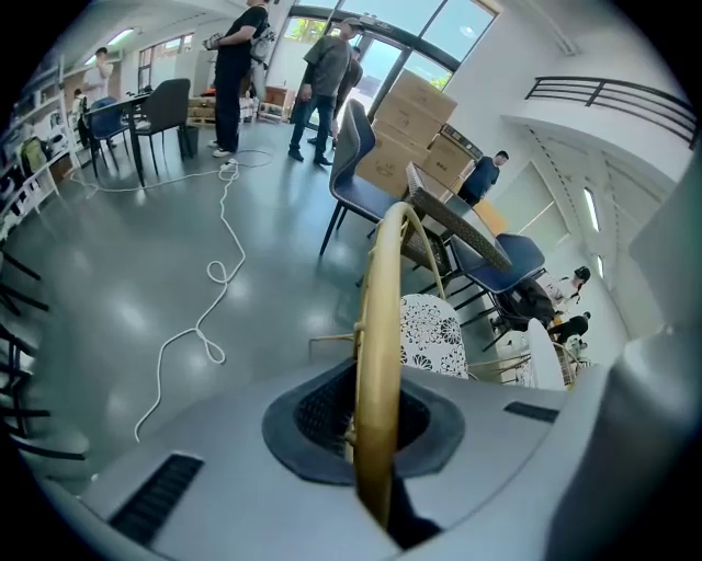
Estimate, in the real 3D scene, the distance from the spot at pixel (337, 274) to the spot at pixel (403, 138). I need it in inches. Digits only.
79.1
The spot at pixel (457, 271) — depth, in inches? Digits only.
35.8
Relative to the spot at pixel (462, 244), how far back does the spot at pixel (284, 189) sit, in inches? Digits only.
9.3
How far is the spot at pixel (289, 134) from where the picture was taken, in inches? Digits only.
86.7
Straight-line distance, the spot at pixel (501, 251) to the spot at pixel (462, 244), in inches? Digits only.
15.2
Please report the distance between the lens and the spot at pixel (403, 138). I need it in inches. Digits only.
65.6
